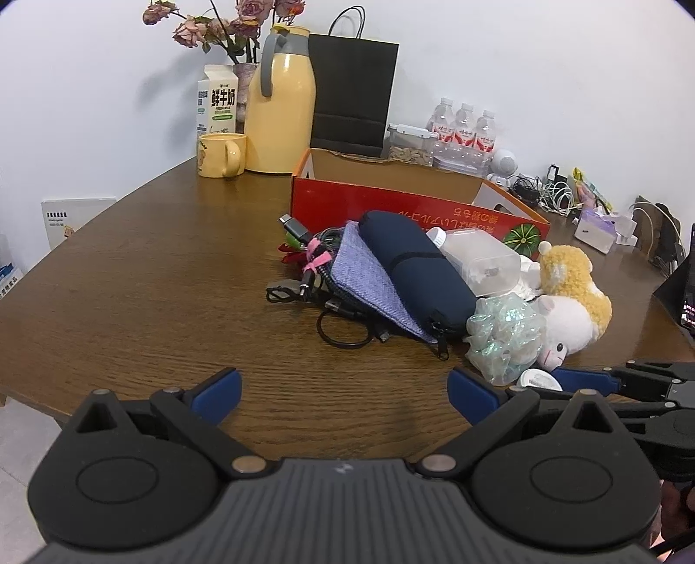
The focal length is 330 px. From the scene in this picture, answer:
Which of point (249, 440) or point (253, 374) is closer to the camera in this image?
point (249, 440)

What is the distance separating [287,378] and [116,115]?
997 mm

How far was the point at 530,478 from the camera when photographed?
4.8 cm

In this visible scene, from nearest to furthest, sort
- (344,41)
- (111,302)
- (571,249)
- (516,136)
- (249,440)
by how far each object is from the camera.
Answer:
(249,440)
(111,302)
(571,249)
(344,41)
(516,136)

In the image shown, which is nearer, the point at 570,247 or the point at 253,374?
the point at 253,374

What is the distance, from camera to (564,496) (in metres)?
0.04

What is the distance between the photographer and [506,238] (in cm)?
36.0

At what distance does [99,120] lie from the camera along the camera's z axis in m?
0.68

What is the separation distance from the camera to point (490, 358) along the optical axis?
0.663ft

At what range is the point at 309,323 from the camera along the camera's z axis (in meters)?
0.24

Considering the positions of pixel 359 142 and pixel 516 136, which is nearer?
pixel 359 142

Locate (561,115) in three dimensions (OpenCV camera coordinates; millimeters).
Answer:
(663, -536, 723)

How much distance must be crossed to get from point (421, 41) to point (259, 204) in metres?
0.65

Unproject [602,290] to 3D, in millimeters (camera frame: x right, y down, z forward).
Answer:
(401, 0, 389)

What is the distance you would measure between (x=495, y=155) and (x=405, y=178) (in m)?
0.43

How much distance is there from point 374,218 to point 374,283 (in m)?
0.07

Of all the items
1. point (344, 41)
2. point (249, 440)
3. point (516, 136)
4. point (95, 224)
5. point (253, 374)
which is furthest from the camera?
point (516, 136)

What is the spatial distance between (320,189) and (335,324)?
0.497 ft

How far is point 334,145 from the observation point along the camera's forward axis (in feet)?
2.28

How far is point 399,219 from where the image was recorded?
0.30 meters

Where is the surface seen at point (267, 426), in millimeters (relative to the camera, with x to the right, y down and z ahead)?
(-42, 75, 163)

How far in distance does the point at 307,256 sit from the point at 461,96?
2.513ft

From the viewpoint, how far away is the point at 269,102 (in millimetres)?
513
